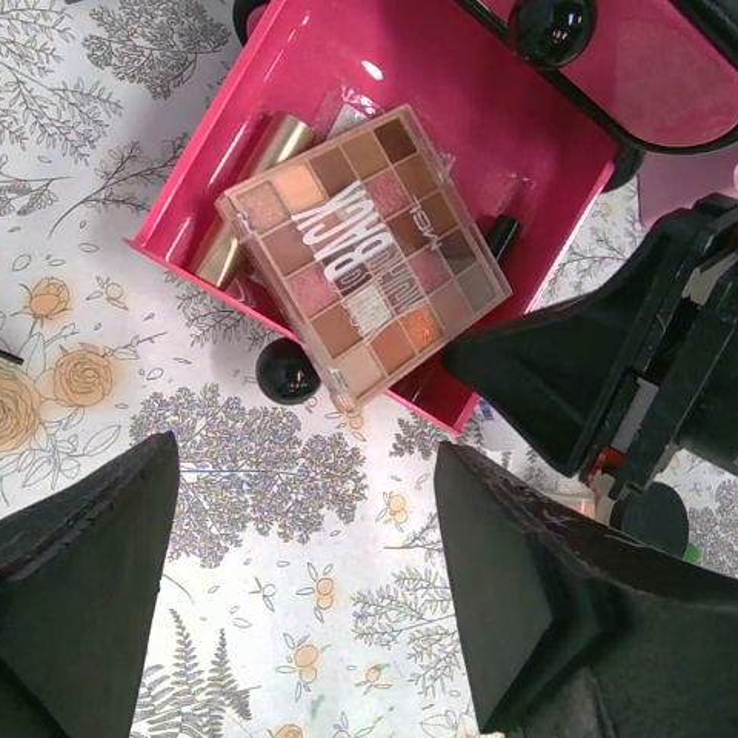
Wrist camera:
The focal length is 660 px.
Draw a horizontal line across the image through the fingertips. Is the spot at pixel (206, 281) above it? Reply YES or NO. YES.
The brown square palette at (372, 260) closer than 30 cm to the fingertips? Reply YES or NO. YES.
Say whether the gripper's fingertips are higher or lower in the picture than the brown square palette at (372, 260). Lower.
